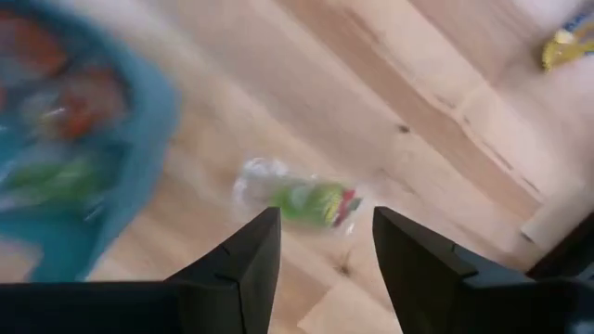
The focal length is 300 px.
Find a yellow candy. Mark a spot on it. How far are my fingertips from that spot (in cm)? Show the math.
Where the fingertips would meet: pixel (332, 218), depth ~ 10.9 cm
Yellow candy: pixel (566, 46), depth ~ 15.5 cm
Forward = object depth - fingertip depth = 15.5 - 10.9 = 4.6 cm
Right of the fingertips ~ 12.7 cm
Down from the fingertips ~ -8.1 cm
Distance = sqrt(forward**2 + right**2 + down**2) = sqrt(4.6**2 + 12.7**2 + (-8.1)**2) = 15.7 cm
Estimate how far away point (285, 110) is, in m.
0.161
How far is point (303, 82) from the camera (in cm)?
15.8
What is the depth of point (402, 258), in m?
0.081
